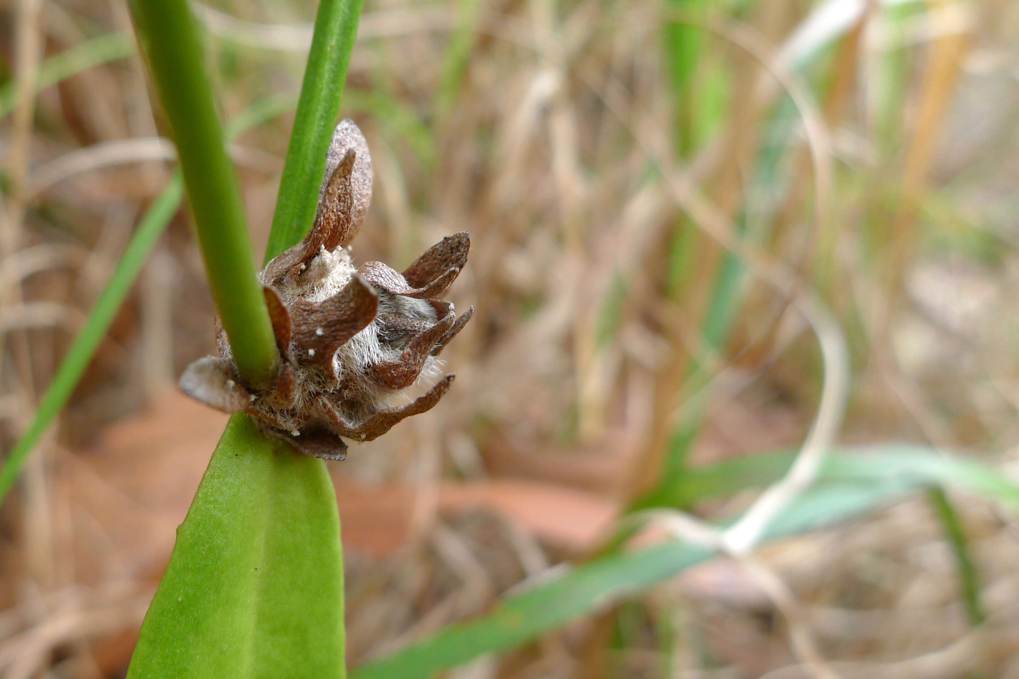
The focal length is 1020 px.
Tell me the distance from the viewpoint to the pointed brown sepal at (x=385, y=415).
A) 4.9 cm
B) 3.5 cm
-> A
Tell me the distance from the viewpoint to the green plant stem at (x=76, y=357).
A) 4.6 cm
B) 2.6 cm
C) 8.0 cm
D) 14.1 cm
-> C
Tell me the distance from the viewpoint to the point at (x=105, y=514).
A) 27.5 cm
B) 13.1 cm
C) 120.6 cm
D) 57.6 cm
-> B
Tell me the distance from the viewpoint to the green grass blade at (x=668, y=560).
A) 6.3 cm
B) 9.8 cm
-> B
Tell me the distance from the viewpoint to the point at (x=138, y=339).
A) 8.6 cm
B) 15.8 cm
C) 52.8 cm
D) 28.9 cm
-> B
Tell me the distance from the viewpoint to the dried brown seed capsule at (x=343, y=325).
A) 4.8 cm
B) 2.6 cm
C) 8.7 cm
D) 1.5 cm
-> A
